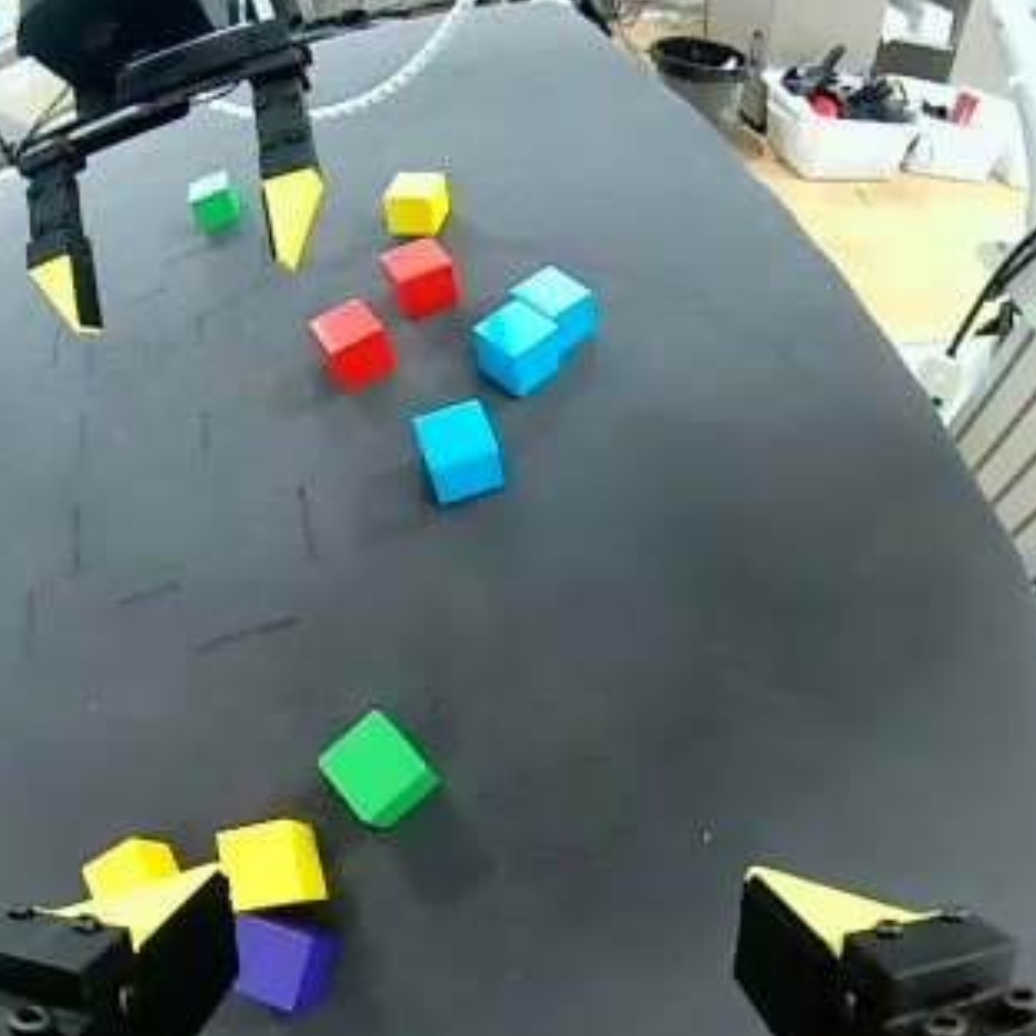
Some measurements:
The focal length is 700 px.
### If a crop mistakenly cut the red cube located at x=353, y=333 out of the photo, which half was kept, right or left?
right

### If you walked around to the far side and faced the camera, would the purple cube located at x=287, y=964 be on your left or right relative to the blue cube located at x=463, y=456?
right

